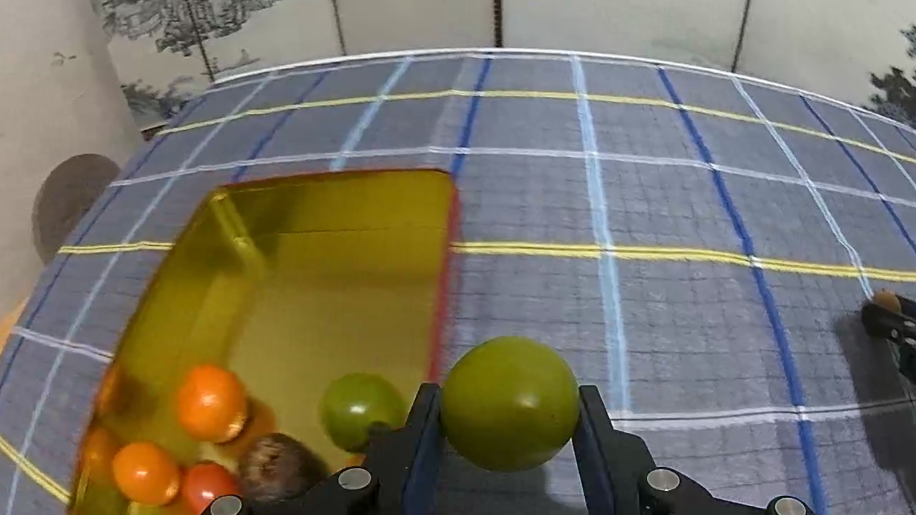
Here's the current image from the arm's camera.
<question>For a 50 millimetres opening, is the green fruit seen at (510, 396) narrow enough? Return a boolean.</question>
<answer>True</answer>
